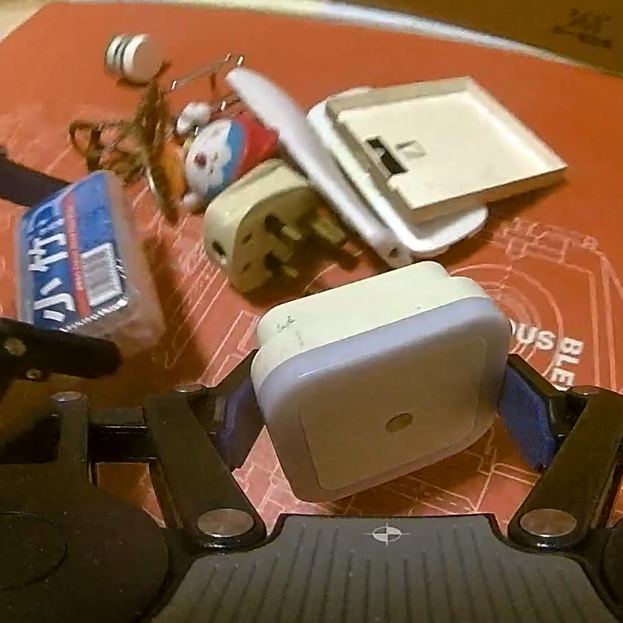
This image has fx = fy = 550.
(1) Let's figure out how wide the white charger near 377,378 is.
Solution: 5.3cm
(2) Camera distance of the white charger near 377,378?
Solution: 10.4cm
